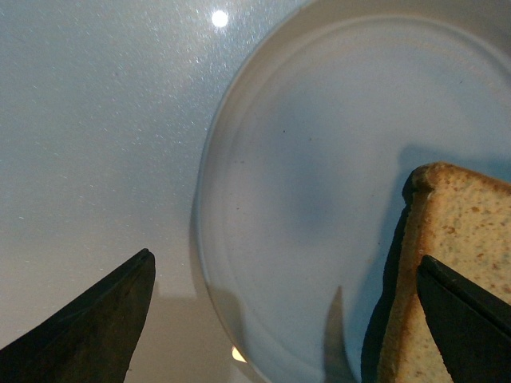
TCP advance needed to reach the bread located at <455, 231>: 0.029m
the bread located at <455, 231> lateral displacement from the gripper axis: right: 0.075m
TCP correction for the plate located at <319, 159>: right: 0.020m, up: 0.011m
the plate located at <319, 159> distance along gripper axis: 0.056m
